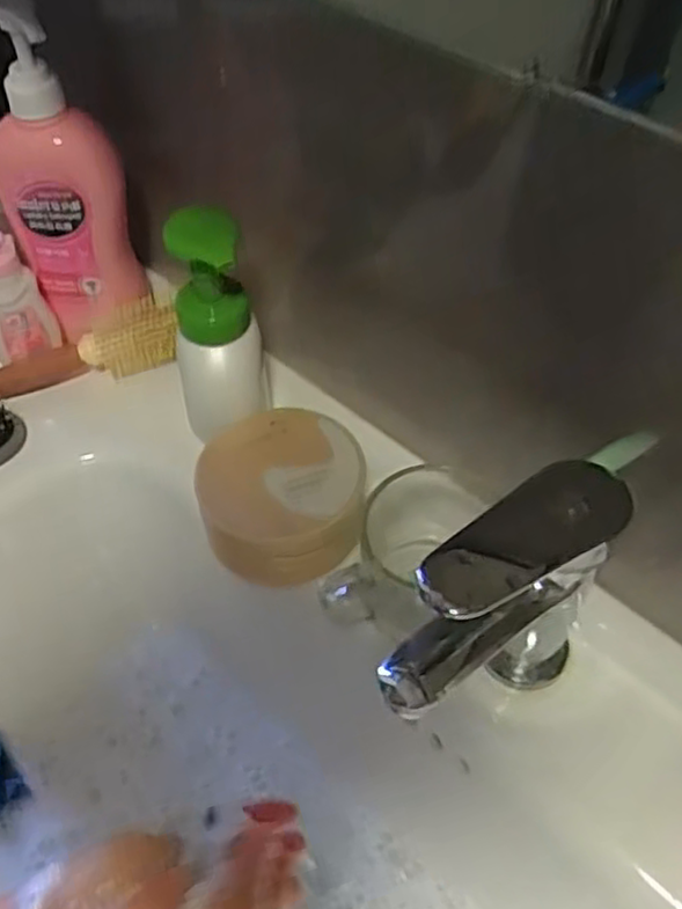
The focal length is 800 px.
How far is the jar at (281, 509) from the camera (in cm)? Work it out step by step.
Opposite edges: (280, 408), (280, 588)
Physical size ≈ 11.4 cm
Apparent size = 588 - 408 = 180 px
Depth = focal length · physical size / apparent size = 800 · 11.4 / 180 = 50.7 cm
